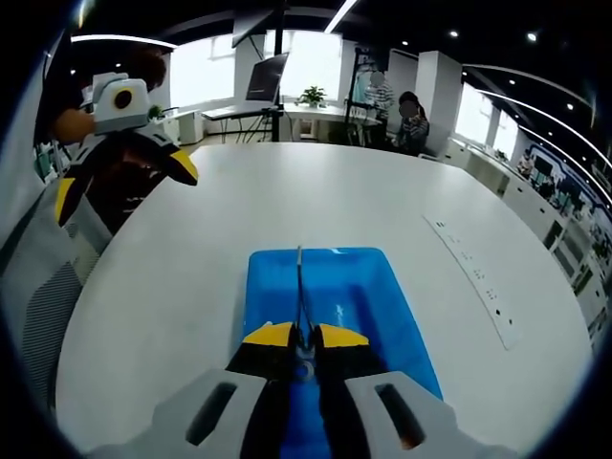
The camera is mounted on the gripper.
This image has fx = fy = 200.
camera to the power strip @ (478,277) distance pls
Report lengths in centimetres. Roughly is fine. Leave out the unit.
22

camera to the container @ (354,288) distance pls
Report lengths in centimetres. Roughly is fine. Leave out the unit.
20

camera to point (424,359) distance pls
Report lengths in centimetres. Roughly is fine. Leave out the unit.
10

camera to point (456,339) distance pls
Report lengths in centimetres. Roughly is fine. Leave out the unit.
15

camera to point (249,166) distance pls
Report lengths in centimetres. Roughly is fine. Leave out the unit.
46

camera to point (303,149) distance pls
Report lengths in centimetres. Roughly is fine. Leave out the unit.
60

